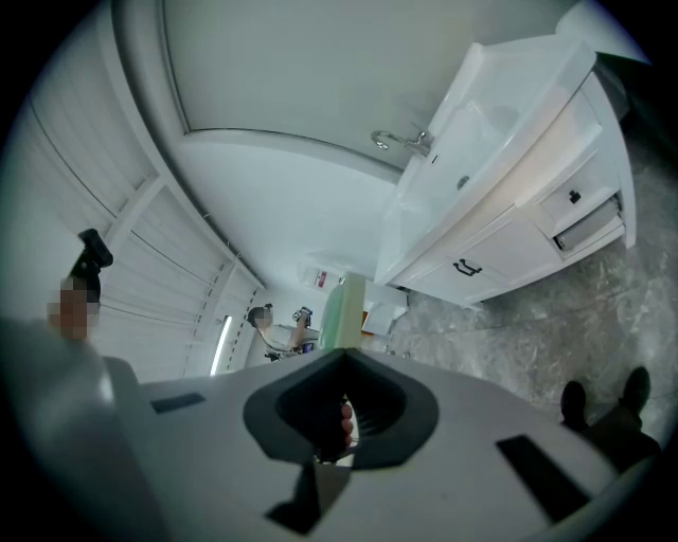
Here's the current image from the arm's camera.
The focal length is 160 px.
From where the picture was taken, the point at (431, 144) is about 20.5 in away.
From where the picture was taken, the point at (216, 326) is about 107.6 in away.
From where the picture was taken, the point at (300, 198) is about 43.1 in away.
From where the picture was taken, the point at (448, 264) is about 21.6 in away.
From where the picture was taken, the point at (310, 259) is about 78.2 in away.
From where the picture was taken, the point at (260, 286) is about 156.1 in away.
